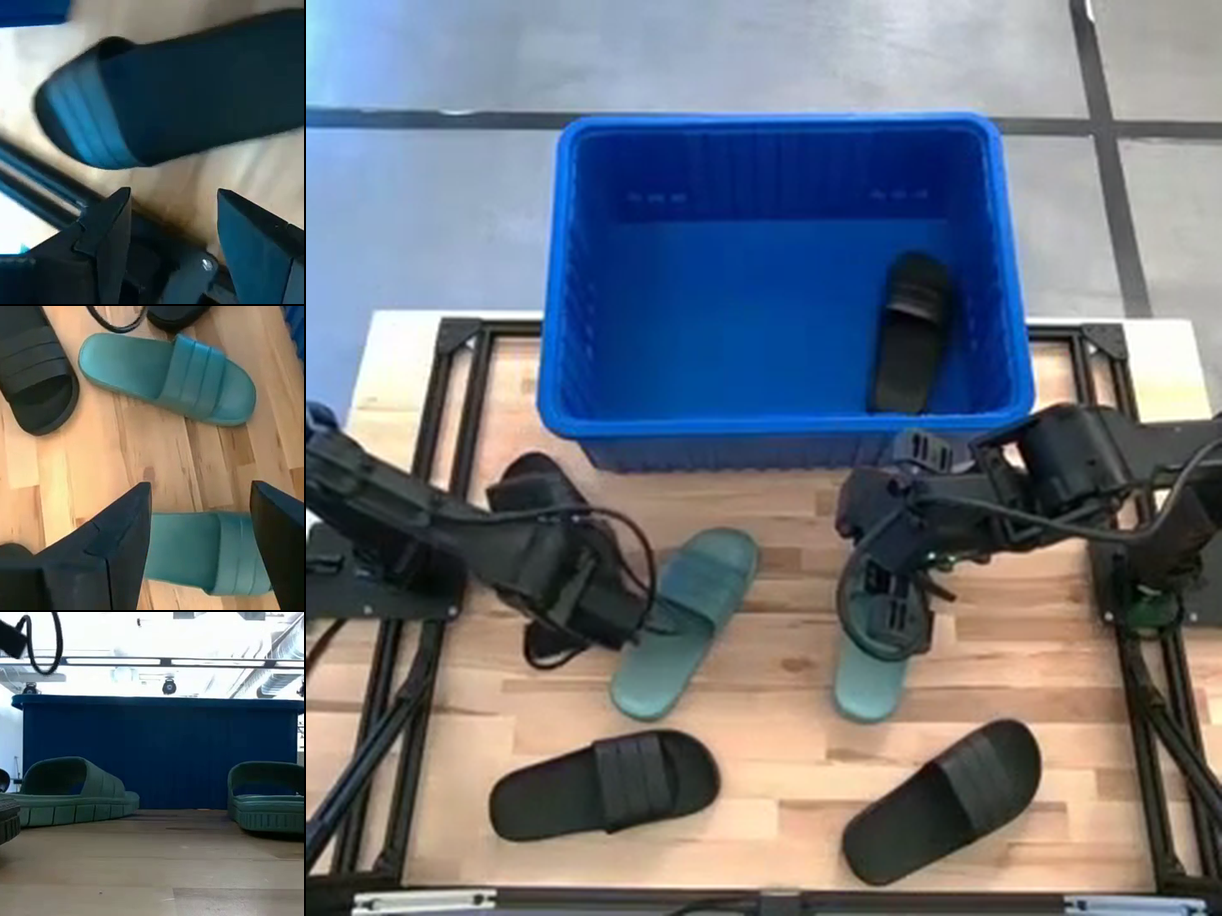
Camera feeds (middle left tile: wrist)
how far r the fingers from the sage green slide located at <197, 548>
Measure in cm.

About 30.5 cm

